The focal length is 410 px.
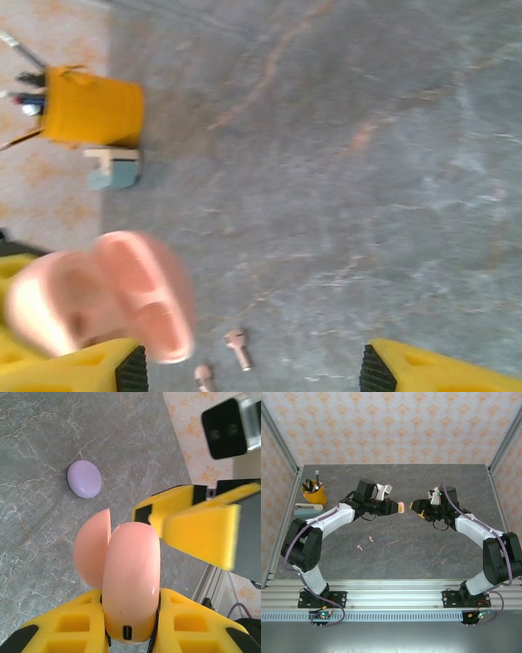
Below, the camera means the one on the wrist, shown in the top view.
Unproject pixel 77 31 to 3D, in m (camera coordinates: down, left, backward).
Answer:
(-0.293, 0.329, -0.726)

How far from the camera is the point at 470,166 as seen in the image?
0.193m

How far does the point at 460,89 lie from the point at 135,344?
0.186 meters

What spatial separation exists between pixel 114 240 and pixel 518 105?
0.173 metres

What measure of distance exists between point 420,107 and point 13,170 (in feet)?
2.194

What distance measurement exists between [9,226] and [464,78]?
27.67 inches

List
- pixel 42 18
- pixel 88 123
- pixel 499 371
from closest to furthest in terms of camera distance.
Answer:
pixel 499 371 → pixel 88 123 → pixel 42 18

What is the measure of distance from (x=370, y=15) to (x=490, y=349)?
0.191 meters

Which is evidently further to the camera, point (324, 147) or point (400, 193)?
point (324, 147)

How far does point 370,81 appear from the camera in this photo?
0.243 m

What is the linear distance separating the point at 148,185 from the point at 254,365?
11.03 inches

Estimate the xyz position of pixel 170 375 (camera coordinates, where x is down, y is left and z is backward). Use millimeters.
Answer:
(196, 99, -439)

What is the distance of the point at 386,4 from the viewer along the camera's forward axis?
0.774ft

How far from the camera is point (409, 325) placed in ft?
0.702

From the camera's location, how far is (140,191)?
534 mm

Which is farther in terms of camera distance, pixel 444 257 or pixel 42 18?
pixel 42 18

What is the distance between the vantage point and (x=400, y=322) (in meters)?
0.219

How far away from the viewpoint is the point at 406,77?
0.733ft

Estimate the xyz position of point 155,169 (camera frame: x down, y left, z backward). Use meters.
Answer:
(-0.032, 0.129, -0.497)

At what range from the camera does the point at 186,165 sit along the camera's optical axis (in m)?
0.431

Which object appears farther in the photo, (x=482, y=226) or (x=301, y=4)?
(x=301, y=4)

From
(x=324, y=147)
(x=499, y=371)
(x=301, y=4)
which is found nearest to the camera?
(x=499, y=371)

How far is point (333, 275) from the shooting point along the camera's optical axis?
0.258m
